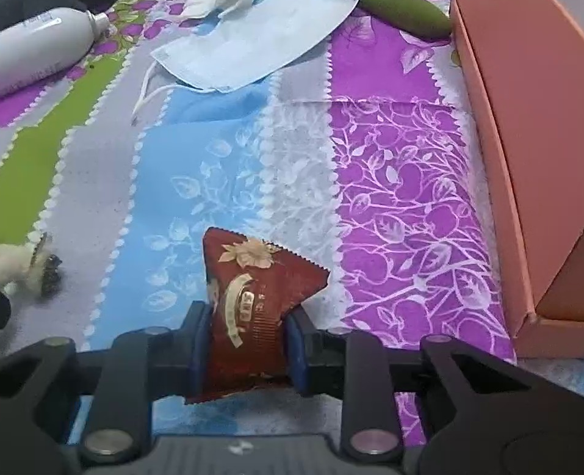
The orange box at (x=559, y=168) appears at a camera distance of 14cm.
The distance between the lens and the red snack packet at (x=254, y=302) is 14cm.
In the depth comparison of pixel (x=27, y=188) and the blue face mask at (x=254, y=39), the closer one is pixel (x=27, y=188).
